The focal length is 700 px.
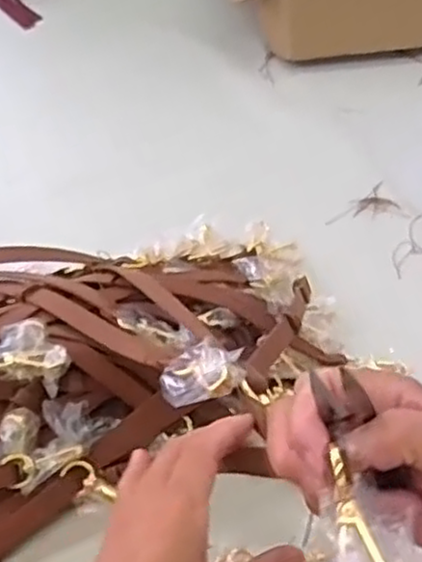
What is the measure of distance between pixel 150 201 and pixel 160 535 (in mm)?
438

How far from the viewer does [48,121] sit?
87.3cm

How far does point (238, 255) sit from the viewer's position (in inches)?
23.77

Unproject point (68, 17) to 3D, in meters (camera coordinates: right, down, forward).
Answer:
(-0.188, -0.352, 0.986)

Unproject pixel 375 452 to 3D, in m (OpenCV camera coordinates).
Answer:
(0.067, 0.070, 0.281)

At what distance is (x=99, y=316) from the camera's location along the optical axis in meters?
0.51

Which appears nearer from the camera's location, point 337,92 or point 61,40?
point 337,92

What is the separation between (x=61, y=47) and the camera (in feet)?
3.13

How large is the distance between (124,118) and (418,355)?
446 millimetres

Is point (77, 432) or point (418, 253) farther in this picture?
point (418, 253)

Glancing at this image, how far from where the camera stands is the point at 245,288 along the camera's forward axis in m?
0.56

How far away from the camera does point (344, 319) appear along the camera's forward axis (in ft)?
1.90

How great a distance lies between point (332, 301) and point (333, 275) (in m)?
0.03

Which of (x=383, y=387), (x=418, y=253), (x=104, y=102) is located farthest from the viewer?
(x=104, y=102)

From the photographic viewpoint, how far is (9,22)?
989 millimetres

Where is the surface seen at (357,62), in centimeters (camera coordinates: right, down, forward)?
(17.0, -25.2, 81.3)

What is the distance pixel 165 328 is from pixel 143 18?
59.3 cm

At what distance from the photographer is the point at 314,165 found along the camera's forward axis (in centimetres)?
70.4

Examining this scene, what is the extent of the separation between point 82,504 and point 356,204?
14.28 inches

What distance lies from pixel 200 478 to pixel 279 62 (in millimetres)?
622

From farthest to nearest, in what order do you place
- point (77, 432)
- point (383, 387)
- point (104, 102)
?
point (104, 102) → point (77, 432) → point (383, 387)

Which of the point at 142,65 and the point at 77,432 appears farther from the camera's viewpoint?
the point at 142,65

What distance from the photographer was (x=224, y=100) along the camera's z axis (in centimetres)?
79.6
